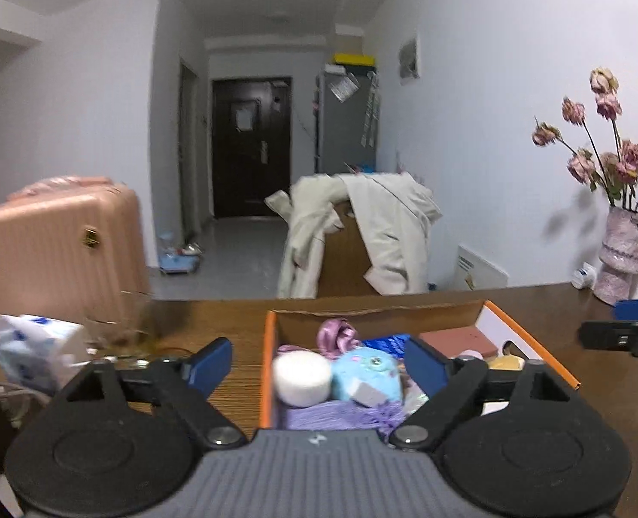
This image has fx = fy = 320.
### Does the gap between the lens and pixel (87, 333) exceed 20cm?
Yes

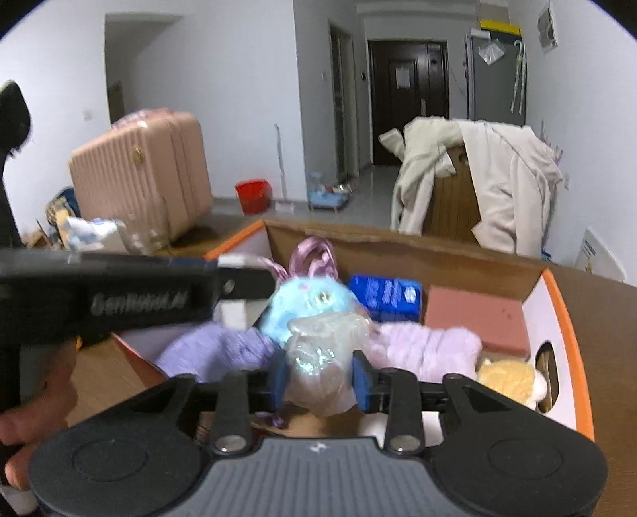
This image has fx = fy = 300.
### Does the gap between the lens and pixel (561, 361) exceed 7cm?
Yes

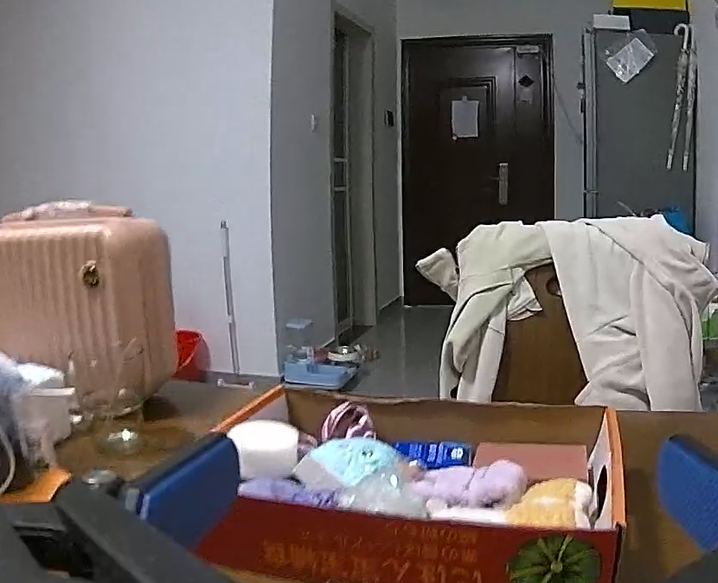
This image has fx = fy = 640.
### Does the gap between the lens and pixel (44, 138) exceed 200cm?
Yes

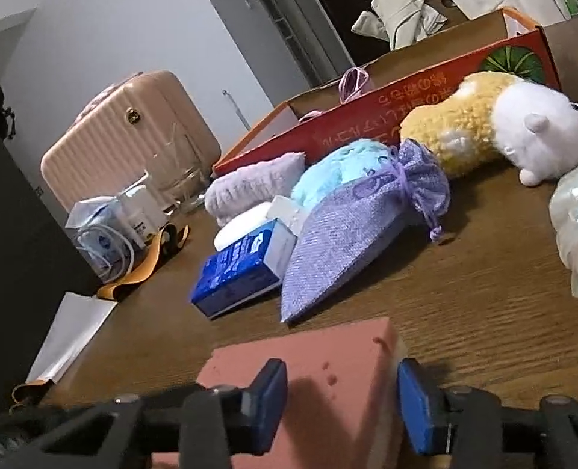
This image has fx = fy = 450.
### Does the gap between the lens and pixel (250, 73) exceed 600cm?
No

